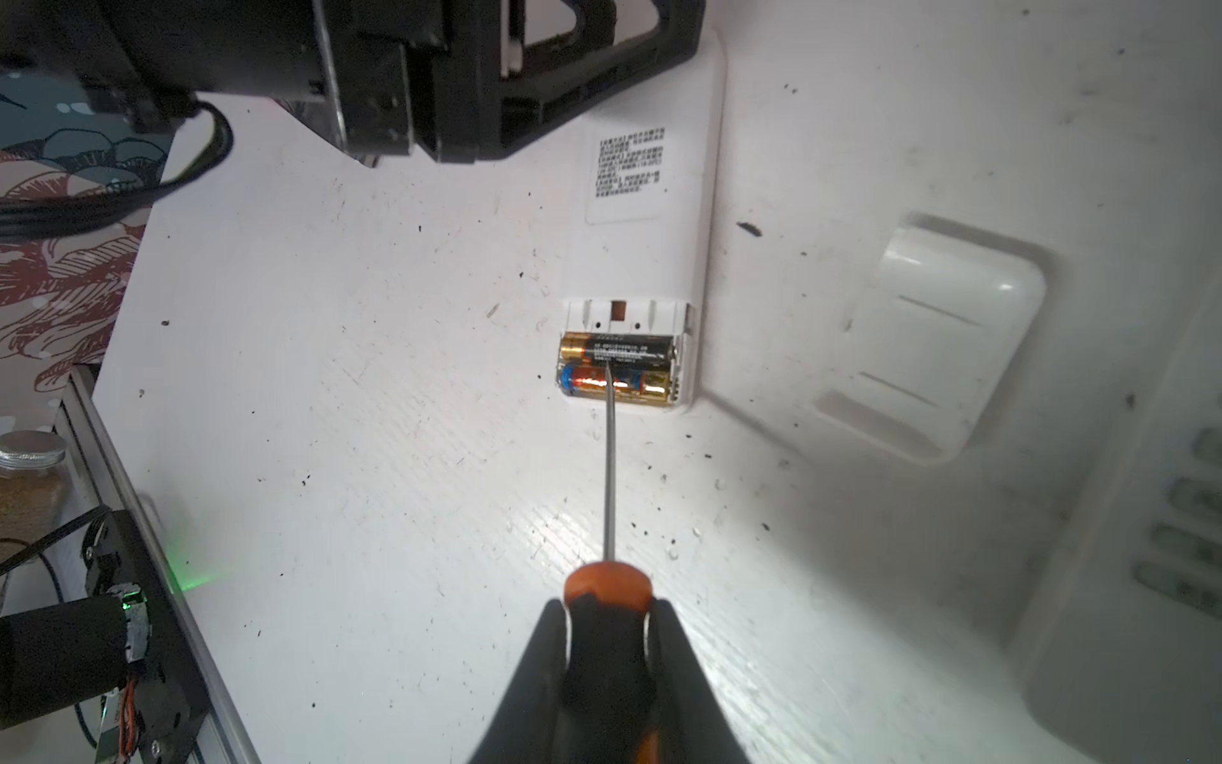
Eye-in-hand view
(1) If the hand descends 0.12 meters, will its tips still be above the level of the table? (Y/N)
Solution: N.
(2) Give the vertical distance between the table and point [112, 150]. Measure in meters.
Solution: Approximately 0.015 meters.
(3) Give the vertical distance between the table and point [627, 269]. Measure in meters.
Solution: Approximately 0.016 meters.
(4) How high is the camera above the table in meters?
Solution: Approximately 0.148 meters.
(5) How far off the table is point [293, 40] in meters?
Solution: Approximately 0.104 meters.
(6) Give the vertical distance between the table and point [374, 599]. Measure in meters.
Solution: Approximately 0.000 meters.
